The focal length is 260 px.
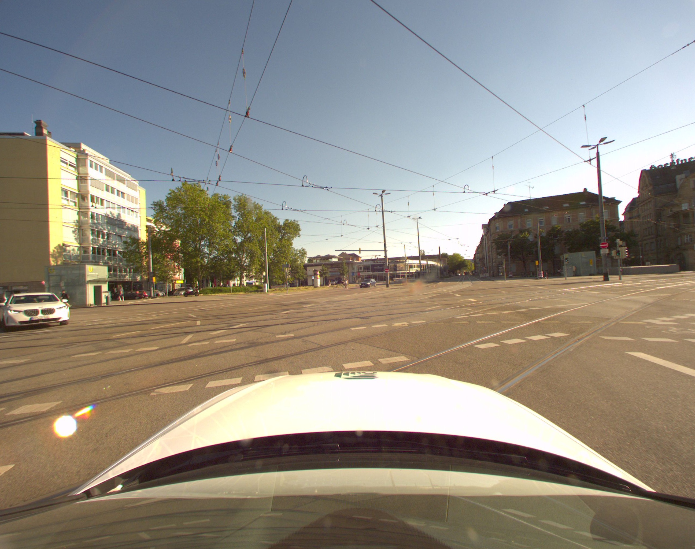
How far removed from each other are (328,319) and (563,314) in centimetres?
808

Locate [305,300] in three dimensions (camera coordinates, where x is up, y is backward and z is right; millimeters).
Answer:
(-2242, -21781, -3923)

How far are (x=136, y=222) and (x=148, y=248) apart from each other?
1167cm

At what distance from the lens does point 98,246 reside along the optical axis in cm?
4150

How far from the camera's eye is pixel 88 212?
40.2 meters

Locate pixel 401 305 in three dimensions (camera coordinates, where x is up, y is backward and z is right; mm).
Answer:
(-1686, -13718, 2587)

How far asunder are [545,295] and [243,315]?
16.8m

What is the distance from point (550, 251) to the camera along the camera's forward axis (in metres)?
58.5

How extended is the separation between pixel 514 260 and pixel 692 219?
1237 inches

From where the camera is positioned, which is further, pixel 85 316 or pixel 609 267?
pixel 609 267

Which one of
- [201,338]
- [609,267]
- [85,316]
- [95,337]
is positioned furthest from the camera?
[609,267]

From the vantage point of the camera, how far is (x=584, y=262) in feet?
147

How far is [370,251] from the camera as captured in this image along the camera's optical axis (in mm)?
38885

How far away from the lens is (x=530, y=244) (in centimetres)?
5907

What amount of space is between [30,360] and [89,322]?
9987mm

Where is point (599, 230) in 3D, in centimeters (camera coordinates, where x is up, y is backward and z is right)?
(817, -5077, 4835)

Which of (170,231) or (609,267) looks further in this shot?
(609,267)

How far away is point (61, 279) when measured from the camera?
25.6m

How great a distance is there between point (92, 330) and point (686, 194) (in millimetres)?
97305

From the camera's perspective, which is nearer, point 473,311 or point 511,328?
point 511,328

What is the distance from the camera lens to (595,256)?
45.5 m

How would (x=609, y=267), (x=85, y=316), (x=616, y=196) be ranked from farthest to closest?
(x=616, y=196), (x=609, y=267), (x=85, y=316)

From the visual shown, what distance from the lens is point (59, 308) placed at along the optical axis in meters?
12.4
